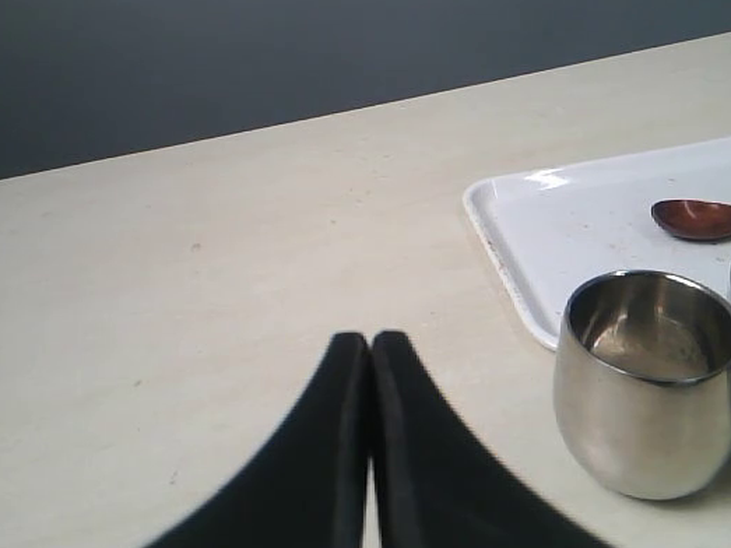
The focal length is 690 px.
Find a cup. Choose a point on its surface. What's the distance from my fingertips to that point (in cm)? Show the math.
Where the fingertips would meet: at (370, 384), depth ≈ 12.0 cm
Cup: at (650, 380), depth ≈ 27.1 cm
Ahead = object depth - fingertip depth = 27.1 - 12.0 = 15.1 cm
Right of the fingertips ≈ 11.1 cm
Down from the fingertips ≈ 3.8 cm
Total distance = √(ahead² + right² + down²) = √(15.1² + 11.1² + 3.8²) = 19.1 cm
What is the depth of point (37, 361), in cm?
44.2
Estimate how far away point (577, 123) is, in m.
0.64
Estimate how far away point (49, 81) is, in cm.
85.0
